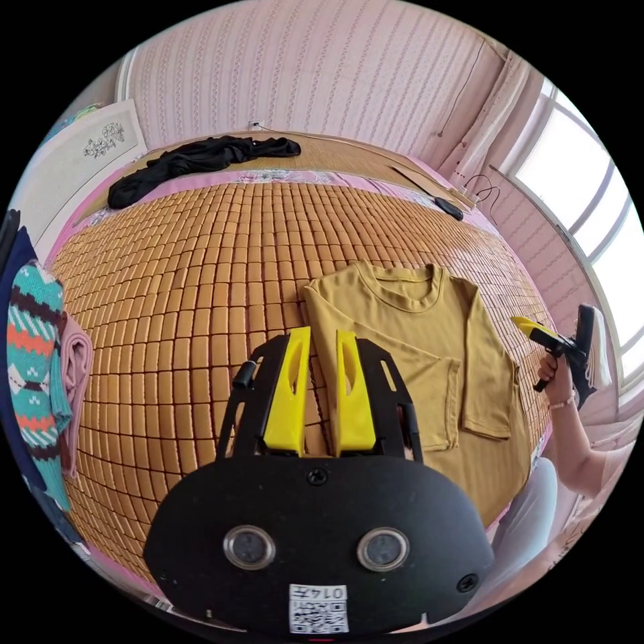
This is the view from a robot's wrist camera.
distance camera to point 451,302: 34.7 centimetres
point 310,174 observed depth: 50.0 centimetres
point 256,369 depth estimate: 9.1 centimetres
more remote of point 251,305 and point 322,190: point 322,190
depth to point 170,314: 21.3 centimetres
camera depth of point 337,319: 26.7 centimetres
